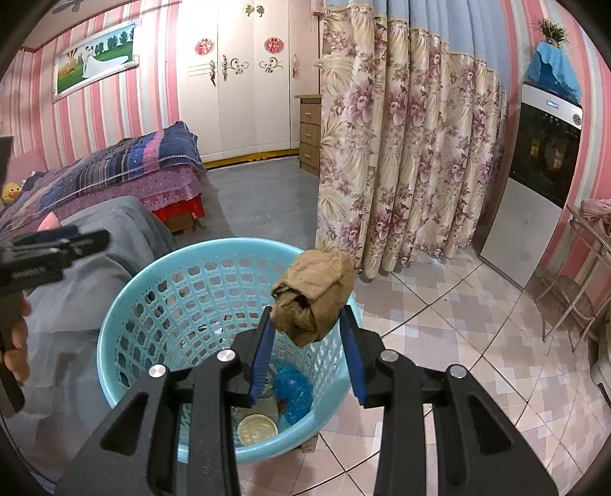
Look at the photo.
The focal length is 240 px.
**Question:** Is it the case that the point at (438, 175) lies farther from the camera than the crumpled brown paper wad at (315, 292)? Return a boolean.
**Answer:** true

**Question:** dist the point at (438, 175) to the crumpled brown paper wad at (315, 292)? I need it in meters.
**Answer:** 0.879 m

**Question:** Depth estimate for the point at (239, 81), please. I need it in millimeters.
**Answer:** 1911 mm

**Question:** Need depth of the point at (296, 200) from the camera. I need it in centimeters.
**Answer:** 160.2 cm

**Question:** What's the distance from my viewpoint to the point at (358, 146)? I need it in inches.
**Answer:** 21.7 in

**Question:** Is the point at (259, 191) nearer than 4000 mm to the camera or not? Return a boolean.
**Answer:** true

